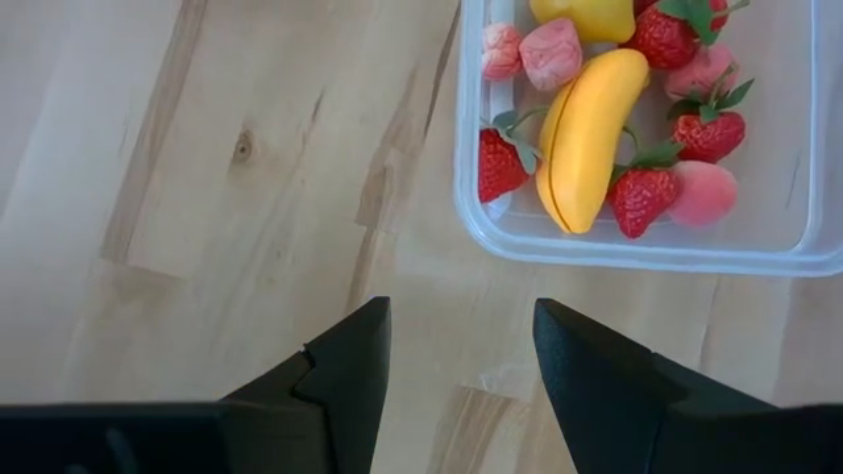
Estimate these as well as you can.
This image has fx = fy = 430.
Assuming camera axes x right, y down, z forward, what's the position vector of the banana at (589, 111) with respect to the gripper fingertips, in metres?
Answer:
[0.065, -0.078, 0.084]
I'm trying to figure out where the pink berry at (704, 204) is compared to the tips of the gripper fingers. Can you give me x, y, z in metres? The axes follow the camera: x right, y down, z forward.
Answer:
[0.125, -0.037, 0.095]
